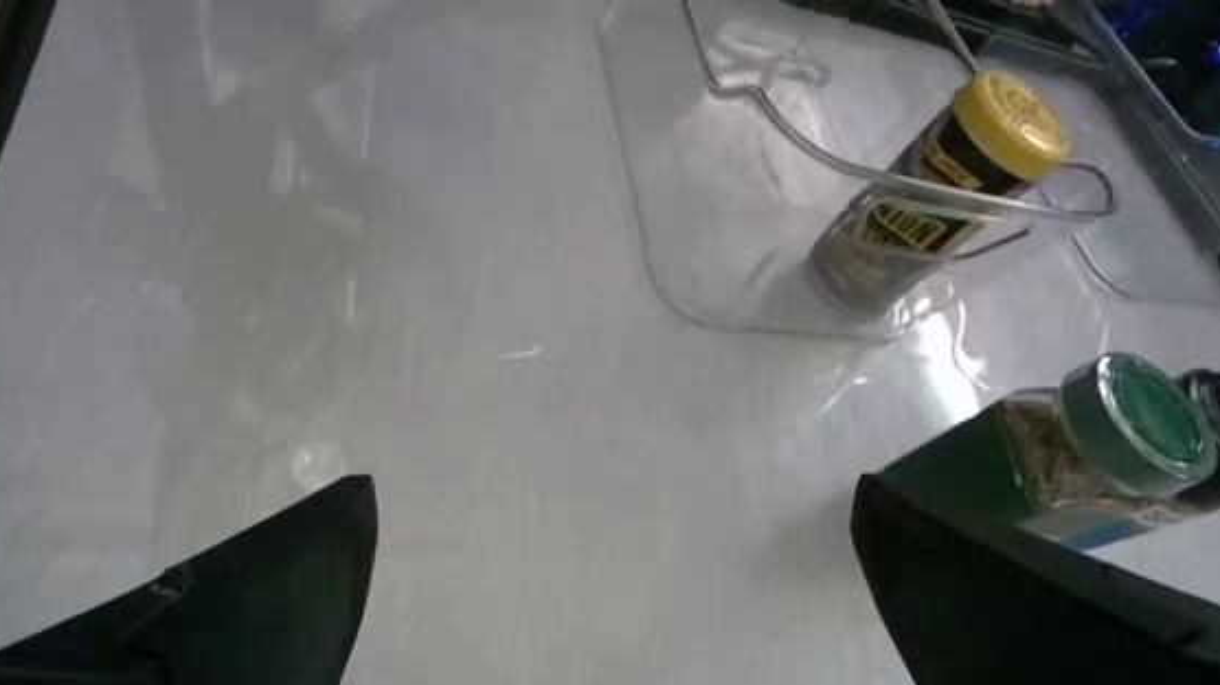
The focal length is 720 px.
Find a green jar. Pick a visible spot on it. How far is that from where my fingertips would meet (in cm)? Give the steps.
Where the fingertips would meet: at (631, 516), depth: about 10.9 cm
Green jar: at (1087, 448), depth: about 21.4 cm
Ahead = object depth - fingertip depth = 21.4 - 10.9 = 10.5 cm
Right of the fingertips: about 14.8 cm
Down from the fingertips: about -0.2 cm
Total distance = sqrt(ahead^2 + right^2 + down^2) = sqrt(10.5^2 + 14.8^2 + (-0.2)^2) = 18.1 cm
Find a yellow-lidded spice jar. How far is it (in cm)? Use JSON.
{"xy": [995, 143], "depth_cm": 26.8}
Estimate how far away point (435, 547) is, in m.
0.24
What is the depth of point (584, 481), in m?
0.27
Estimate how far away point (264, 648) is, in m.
0.07
